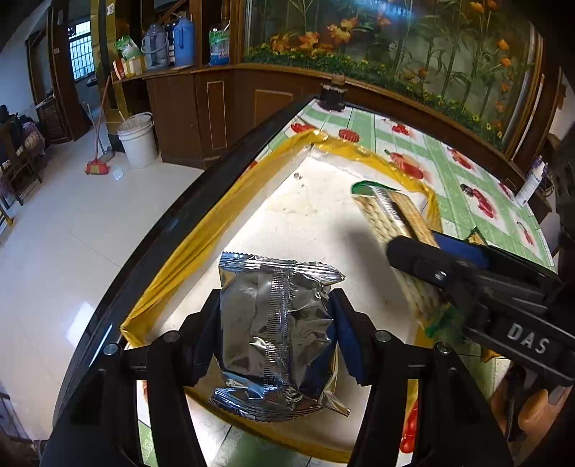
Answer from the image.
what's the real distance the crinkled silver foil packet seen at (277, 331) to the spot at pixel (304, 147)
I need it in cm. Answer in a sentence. As the crow flies, the crinkled silver foil packet seen at (277, 331) to the spot at pixel (304, 147) is 23.8 cm.
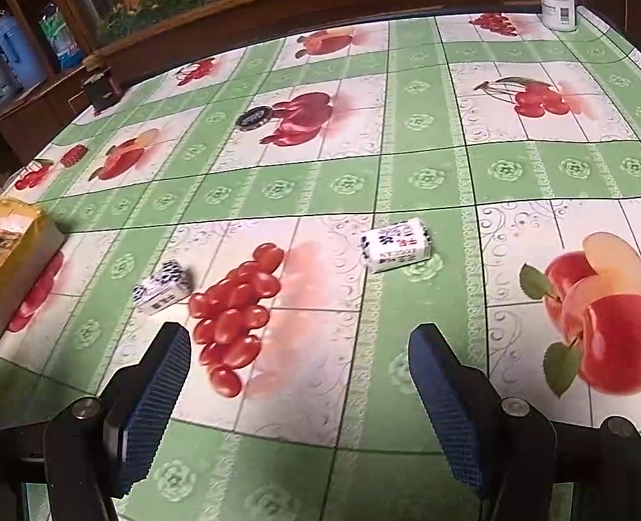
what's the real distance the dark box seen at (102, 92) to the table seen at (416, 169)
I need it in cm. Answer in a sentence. As the crow flies, the dark box seen at (102, 92) to the table seen at (416, 169) is 53.7 cm.
